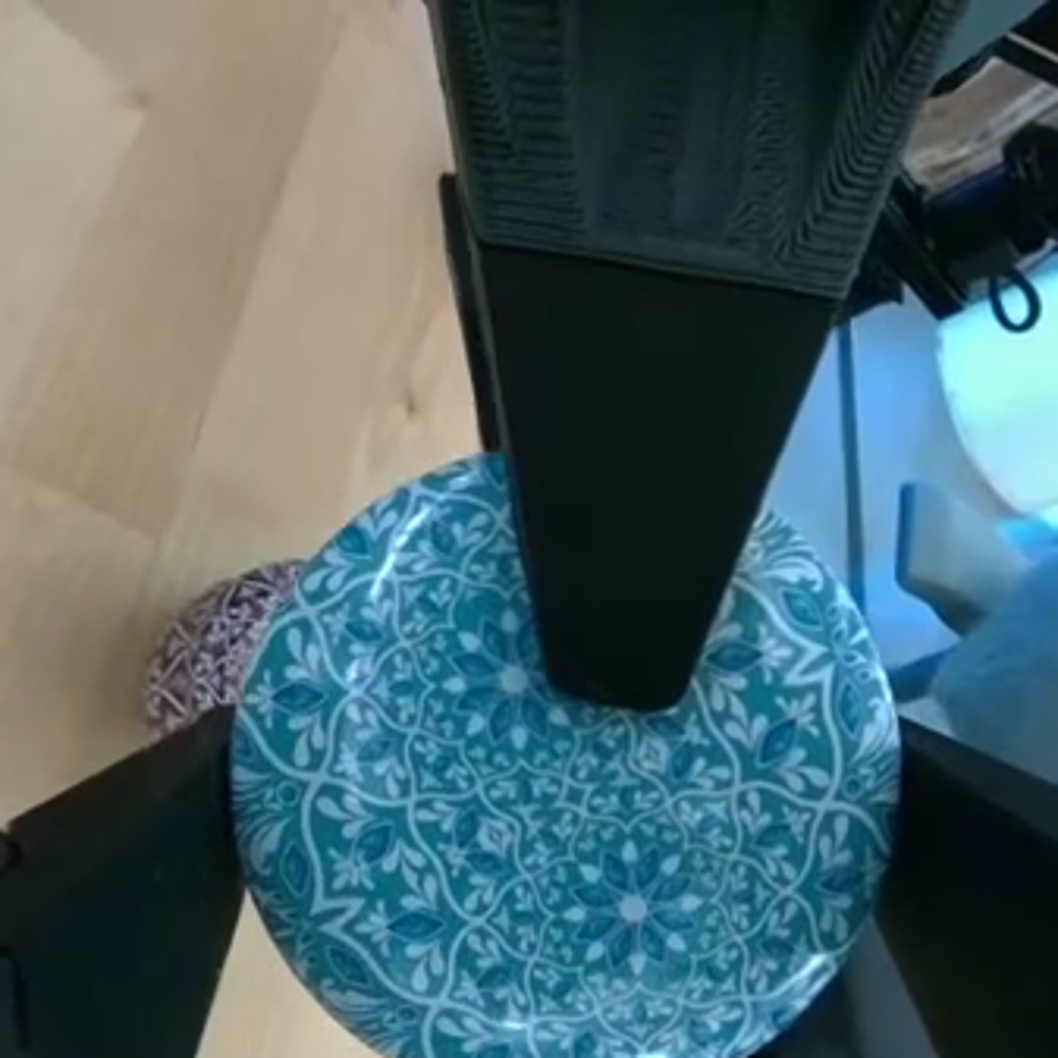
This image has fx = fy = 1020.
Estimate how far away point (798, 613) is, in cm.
8.9
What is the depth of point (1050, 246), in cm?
66.5
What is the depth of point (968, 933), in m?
0.08
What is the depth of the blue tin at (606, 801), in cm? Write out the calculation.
Physical size ≈ 5.9 cm
Edge pixels: (233, 722), (887, 862)
Size in pixels = √((887 − 233)² + (862 − 722)²) = 669 px
Depth = focal length × physical size / size in pixels = 1020 × 5.9 / 669 = 9.0 cm
